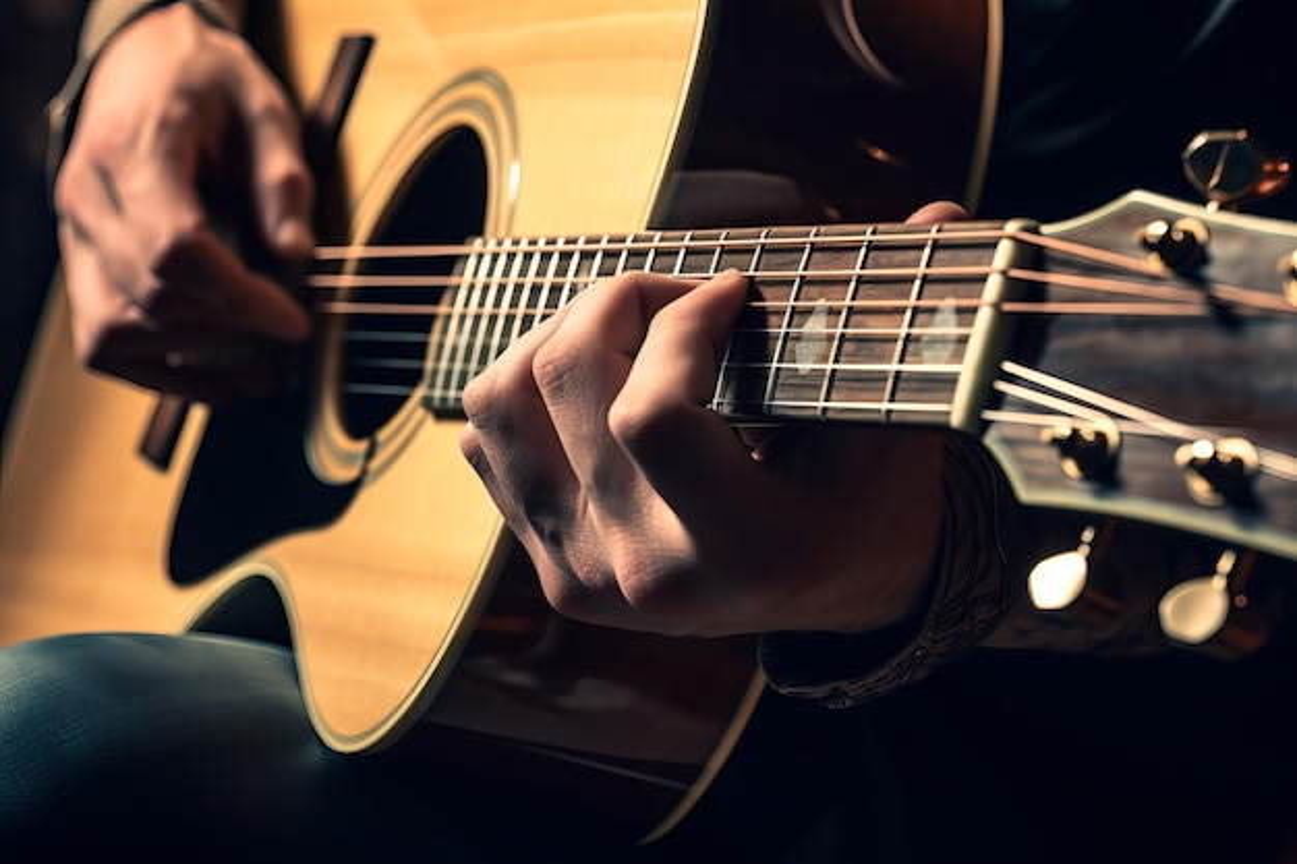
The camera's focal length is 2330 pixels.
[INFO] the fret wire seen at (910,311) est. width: 0.2 centimeters
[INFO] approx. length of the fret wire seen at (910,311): 4.2 centimeters
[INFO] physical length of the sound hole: 11.5 centimeters
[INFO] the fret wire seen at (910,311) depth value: 54.7 centimeters
